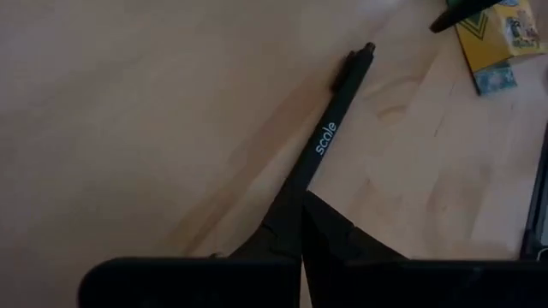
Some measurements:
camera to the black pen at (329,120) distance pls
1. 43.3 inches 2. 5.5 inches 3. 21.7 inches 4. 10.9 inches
2. 5.5 inches
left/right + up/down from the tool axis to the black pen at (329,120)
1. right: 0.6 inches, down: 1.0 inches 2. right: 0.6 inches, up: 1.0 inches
2. right: 0.6 inches, up: 1.0 inches
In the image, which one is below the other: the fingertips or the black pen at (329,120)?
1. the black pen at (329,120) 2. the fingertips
2. the fingertips
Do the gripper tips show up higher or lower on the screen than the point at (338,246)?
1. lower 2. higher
2. higher
